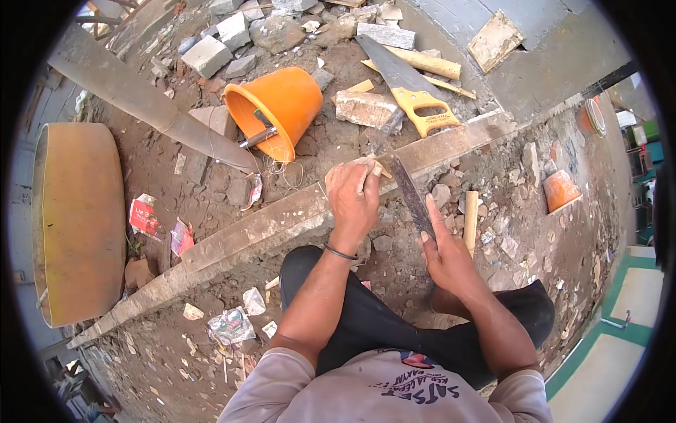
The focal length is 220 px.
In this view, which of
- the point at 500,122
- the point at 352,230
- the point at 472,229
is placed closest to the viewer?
the point at 352,230

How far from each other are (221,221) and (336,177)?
452mm

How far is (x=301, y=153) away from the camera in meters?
0.595

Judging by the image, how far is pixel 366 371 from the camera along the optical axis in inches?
11.76

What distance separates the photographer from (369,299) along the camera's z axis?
1.396ft

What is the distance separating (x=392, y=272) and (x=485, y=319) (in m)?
0.480

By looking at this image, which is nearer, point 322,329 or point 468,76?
point 322,329

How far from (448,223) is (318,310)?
2.019 feet

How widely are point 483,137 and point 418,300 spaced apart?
1.981 ft

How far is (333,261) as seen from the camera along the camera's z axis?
1.129 ft

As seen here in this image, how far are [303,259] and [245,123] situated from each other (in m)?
0.423

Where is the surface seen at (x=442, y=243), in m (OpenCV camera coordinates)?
(0.156, 0.040, 0.308)

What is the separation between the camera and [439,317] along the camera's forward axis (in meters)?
0.725

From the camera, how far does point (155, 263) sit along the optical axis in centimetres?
56.7

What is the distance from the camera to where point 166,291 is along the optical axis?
42.4 centimetres

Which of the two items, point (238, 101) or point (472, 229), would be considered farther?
point (472, 229)

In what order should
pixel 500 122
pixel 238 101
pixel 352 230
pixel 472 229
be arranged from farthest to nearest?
pixel 472 229 > pixel 238 101 > pixel 500 122 > pixel 352 230

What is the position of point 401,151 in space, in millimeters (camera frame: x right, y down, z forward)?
(117, -129, 395)

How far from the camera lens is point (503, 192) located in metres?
0.753

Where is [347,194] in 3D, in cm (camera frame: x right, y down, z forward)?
(1.0, -3.4, 31.7)

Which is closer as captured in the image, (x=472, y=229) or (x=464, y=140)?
(x=464, y=140)

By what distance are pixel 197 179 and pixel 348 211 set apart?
0.556 metres

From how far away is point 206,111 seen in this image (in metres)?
0.492
